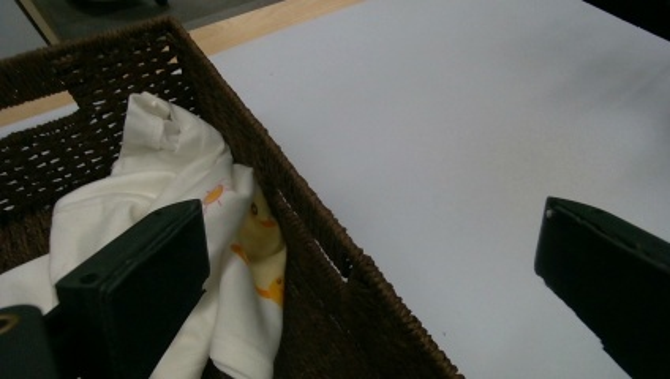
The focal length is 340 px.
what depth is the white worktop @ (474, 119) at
0.380 m
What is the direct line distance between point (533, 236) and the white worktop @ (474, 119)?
0.144 m
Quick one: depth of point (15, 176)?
0.256 m
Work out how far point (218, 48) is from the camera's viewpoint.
0.456 m
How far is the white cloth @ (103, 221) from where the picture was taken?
0.220 m
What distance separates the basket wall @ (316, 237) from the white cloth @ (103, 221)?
0.147 m
